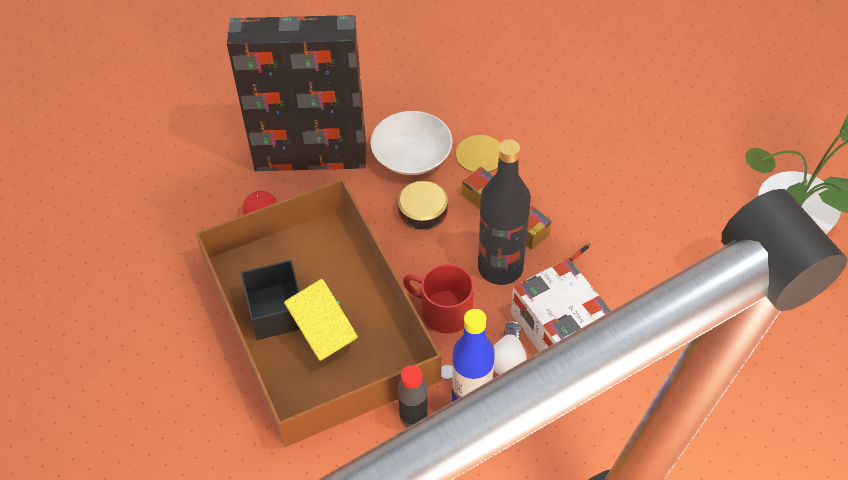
Q1. I'd like the distance from the camera to the bottle seen at 412,396. (in feet) Answer in JSON.
A1. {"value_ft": 5.1}

Q2. What is the direct line distance between the bottle seen at 412,396 and the mug seen at 444,292 in feet? Answer in JSON.
A2. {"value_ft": 0.9}

Q3. How far does the camera sit from the mug seen at 444,292 in feet? Answer in JSON.
A3. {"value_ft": 5.8}

